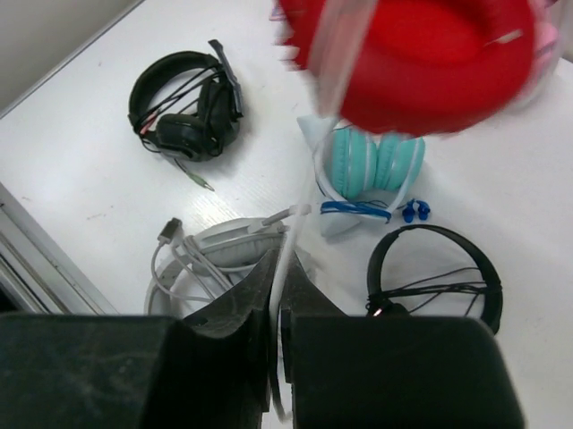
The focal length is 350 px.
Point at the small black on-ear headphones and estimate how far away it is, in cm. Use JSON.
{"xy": [198, 136], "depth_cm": 45.2}
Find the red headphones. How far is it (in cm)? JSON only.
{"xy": [442, 63], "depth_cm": 12.8}
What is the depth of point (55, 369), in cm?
3.1
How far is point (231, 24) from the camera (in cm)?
59.9
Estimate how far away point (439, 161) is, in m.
0.487
